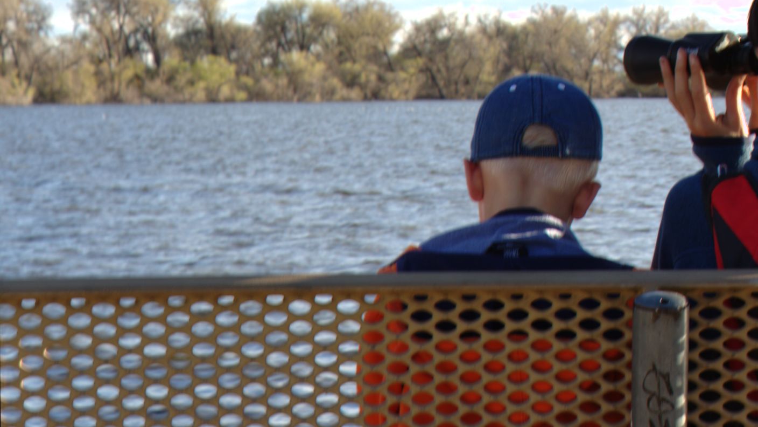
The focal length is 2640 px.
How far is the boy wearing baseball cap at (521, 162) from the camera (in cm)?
304.0
